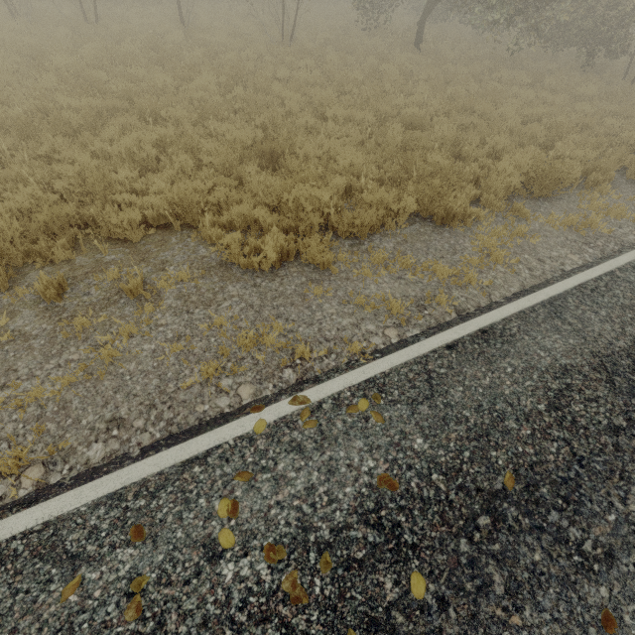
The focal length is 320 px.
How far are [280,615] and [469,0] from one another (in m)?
23.8

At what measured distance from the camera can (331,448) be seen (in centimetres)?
302

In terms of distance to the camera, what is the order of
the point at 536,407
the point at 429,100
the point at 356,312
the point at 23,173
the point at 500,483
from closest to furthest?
the point at 500,483
the point at 536,407
the point at 356,312
the point at 23,173
the point at 429,100

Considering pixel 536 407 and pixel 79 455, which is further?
pixel 536 407

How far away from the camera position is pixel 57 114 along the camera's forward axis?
683cm

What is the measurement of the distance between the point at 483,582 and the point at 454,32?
25.5 m

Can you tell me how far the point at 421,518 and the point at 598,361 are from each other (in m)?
3.06

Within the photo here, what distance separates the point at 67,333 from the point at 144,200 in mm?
2840

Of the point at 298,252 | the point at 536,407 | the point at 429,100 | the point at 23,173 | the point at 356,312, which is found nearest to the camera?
the point at 536,407

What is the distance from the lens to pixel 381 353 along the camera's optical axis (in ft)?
12.7

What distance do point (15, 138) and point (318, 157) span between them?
6.33m

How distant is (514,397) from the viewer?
3488 mm

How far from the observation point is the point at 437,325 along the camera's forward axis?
4.30m

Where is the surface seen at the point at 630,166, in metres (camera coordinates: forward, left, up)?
(8.27, -8.16, 3.94)

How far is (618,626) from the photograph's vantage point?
228cm

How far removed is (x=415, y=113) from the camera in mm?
9086

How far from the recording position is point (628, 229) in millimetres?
6328

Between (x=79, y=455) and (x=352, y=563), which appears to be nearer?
(x=352, y=563)

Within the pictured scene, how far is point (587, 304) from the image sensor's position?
4.59m

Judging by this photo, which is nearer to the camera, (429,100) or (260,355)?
(260,355)

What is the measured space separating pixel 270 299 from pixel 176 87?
9.03 meters

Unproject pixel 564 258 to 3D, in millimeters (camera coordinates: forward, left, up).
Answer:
(5547, -4307, 1031)

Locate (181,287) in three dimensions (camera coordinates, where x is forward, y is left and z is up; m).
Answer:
(4.52, 1.94, 0.43)
